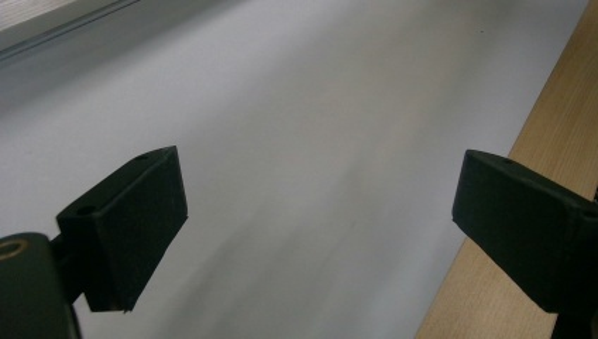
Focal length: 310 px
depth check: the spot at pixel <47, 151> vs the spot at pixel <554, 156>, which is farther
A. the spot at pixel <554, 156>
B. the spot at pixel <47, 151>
A. the spot at pixel <554, 156>
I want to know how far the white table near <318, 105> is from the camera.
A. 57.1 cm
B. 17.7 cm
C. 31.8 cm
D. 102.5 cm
B. 17.7 cm
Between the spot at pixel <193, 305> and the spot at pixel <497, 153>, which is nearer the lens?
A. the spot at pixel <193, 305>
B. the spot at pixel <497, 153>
A. the spot at pixel <193, 305>
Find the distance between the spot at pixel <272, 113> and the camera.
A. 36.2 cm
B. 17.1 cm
B. 17.1 cm
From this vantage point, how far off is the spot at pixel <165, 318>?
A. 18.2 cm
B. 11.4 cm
B. 11.4 cm
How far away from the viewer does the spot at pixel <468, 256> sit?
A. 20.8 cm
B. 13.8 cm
B. 13.8 cm
